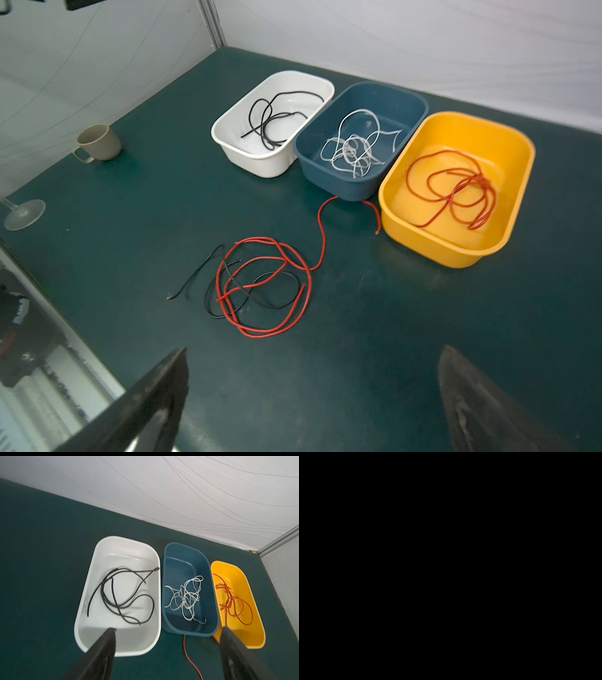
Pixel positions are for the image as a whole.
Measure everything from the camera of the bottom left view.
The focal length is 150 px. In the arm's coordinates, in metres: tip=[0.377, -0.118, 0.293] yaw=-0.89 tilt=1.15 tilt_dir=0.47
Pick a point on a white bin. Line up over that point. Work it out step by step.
White bin: pixel (127, 549)
Spot straight below the gripper: (105, 662)
Gap right in the image ≈ 0.000 m
Gap up in the image ≈ 0.242 m
Image right, in the arm's axes = (cos(yaw), sin(yaw)) = (cos(-0.89), sin(-0.89)) = (0.629, -0.777)
Image up, in the arm's axes = (-sin(yaw), cos(yaw)) = (0.777, 0.629)
Move = gap right × image right + gap up × image up = 0.000 × (0.629, -0.777) + 0.242 × (0.777, 0.629) = (0.188, 0.152) m
Goal = tip + move = (0.377, -0.118) + (0.188, 0.152) = (0.565, 0.034) m
Length of the move = √(0.188² + 0.152²) = 0.242 m
Already lined up (within 0.02 m)? 0.242 ≥ 0.02, so no
